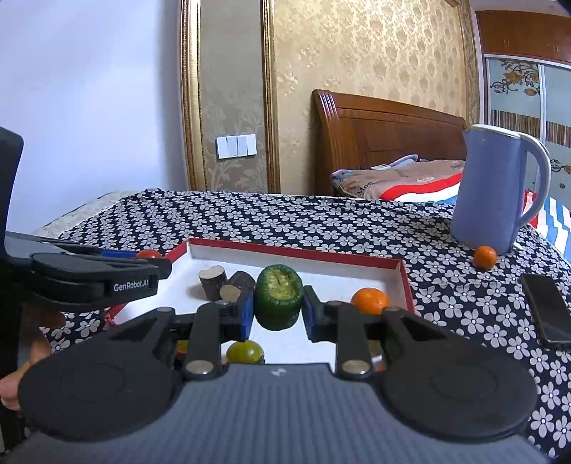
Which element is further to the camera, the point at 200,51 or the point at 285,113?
the point at 285,113

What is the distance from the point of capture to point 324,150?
1.265m

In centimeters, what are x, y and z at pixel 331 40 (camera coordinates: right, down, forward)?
(29.4, -101.1, 117.1)

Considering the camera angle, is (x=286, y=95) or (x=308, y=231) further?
(x=286, y=95)

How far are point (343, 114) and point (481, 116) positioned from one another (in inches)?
90.52

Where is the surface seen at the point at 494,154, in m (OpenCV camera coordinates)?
(0.390, -0.129, 0.347)

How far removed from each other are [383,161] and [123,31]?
1.490 metres

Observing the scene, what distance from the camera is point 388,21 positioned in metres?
1.288

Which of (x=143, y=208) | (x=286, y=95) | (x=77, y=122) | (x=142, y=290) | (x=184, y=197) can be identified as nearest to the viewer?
(x=142, y=290)

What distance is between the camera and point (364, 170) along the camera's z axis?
1.284 meters

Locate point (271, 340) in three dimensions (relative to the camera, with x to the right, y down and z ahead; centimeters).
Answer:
(-0.6, 12.0, 26.2)

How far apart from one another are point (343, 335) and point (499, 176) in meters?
0.487

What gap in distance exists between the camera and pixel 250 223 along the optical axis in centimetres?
55.6

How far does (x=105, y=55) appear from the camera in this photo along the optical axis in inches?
29.36

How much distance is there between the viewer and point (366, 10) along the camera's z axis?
46.85 inches

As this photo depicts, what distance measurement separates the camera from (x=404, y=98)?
155.4 cm

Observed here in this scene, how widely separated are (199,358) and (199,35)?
1163 millimetres

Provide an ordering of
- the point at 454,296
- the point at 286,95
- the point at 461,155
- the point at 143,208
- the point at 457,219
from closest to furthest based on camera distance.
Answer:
1. the point at 454,296
2. the point at 457,219
3. the point at 143,208
4. the point at 286,95
5. the point at 461,155

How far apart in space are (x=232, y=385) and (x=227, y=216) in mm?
553

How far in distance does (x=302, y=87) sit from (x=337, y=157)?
390mm

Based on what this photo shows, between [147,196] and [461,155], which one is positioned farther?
[461,155]

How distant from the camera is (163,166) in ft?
3.479

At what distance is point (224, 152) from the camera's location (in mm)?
1076
